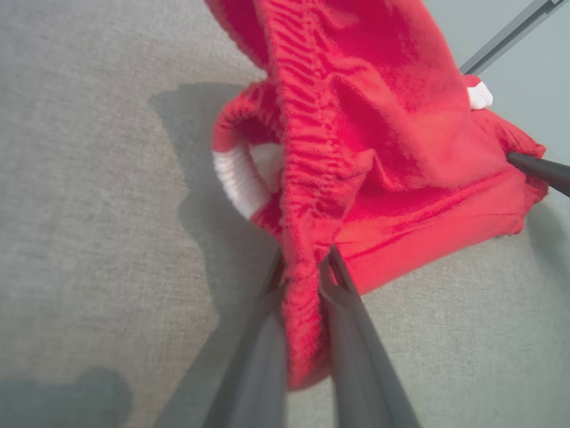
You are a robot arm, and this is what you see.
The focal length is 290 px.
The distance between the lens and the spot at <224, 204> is 12.1 centimeters.
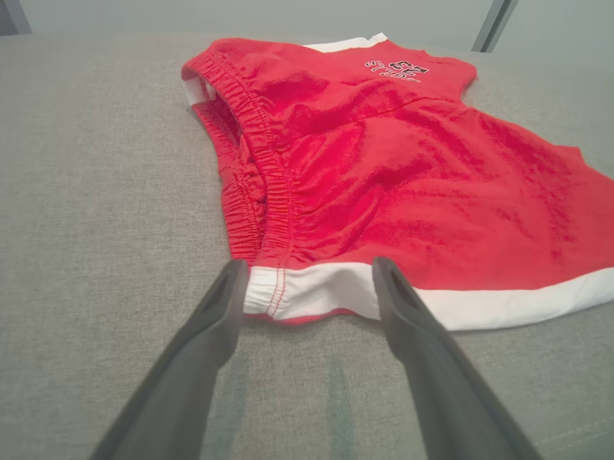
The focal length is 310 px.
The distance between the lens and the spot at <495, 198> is 21.6 centimeters.
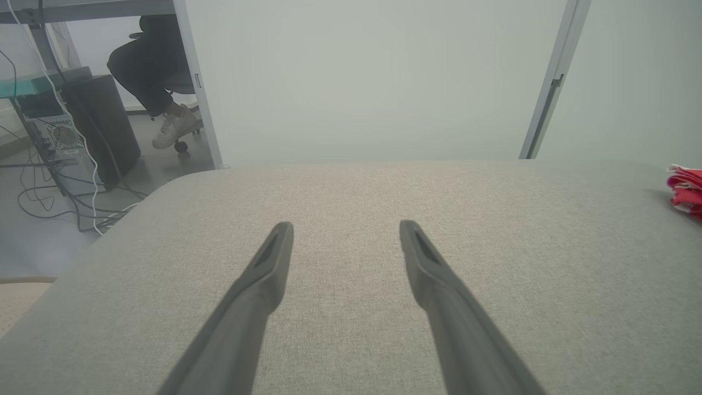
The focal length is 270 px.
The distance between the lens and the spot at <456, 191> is 41.0 centimeters.
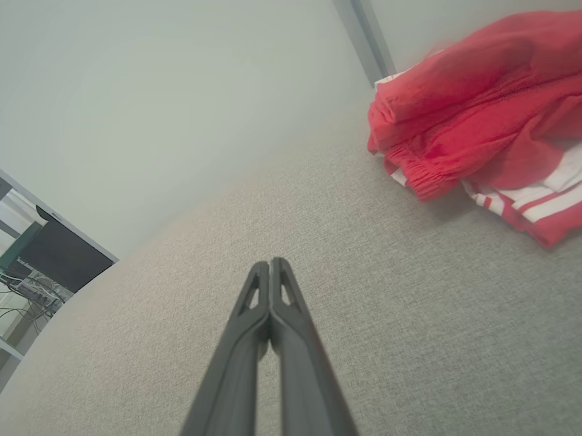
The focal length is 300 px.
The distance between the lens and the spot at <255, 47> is 70.7 centimeters.
